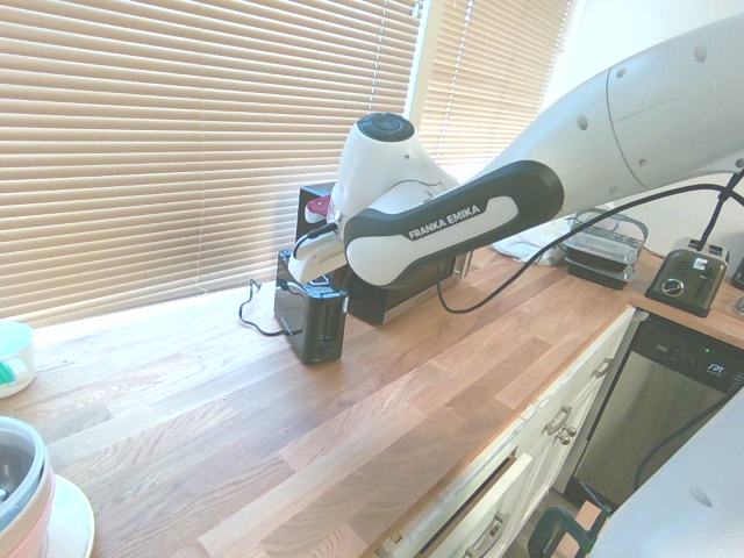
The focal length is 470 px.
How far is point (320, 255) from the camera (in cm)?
65.8
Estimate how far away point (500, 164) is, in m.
0.41
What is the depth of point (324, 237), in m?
0.66
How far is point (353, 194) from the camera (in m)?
0.59
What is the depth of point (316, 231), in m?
0.64
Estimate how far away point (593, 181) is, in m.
0.39
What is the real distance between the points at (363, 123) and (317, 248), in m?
0.18
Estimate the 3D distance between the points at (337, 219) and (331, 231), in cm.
2.9
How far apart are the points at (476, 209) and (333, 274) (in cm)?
39.0
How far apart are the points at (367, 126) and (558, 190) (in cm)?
24.5
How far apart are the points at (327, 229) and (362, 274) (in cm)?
14.1
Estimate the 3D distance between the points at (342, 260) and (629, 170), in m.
0.43
